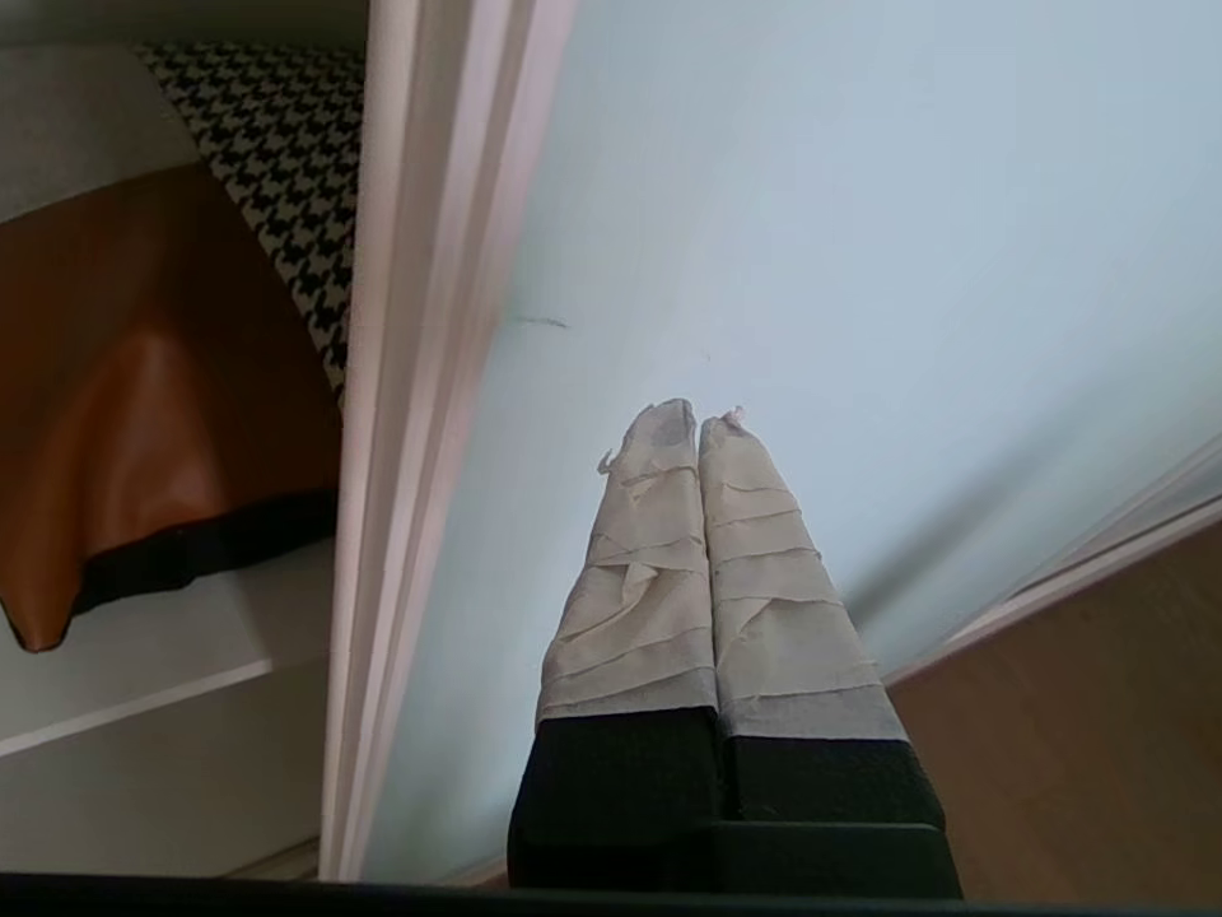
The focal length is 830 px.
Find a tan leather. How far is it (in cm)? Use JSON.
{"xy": [107, 361], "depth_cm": 42.0}
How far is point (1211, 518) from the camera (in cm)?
159.5
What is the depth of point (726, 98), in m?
0.16
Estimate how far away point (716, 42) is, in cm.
15.4
